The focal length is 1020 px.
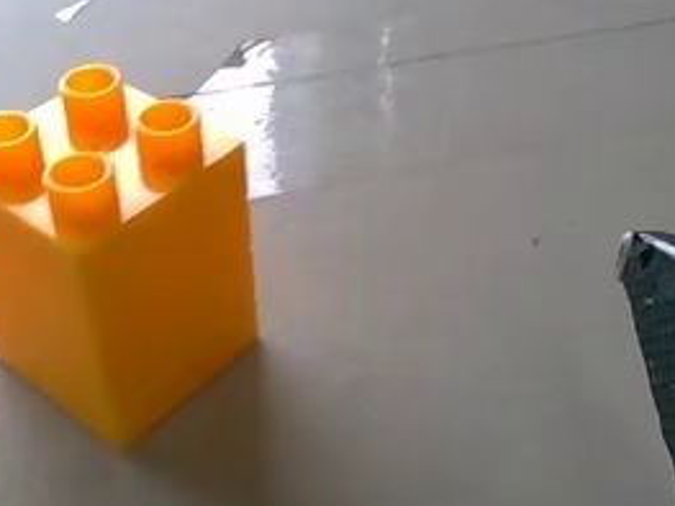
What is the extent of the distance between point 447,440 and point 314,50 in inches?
4.67

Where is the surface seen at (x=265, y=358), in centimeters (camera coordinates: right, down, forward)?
(-1.2, 1.7, 16.5)

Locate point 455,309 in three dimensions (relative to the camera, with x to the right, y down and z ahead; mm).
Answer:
(19, 9, 171)

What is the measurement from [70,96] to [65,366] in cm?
4.1

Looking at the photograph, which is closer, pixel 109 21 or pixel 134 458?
pixel 134 458

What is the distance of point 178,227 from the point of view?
0.462ft

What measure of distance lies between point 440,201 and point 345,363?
44mm

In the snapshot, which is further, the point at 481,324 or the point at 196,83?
the point at 196,83

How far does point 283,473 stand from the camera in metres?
0.148

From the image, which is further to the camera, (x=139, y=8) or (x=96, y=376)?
(x=139, y=8)

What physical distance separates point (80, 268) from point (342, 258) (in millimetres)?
61

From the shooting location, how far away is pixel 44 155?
13.6 cm

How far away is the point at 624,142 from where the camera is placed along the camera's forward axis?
0.208 meters

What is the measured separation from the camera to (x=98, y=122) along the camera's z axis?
0.138 meters

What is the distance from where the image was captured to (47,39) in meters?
0.246

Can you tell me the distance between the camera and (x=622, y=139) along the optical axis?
0.685ft

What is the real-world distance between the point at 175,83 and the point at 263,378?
0.092m

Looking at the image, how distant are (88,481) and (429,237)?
0.074 m

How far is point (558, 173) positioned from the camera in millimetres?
200

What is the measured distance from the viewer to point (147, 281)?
14.1cm

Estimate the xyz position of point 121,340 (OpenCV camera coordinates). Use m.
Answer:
(-0.031, 0.012, 0.142)
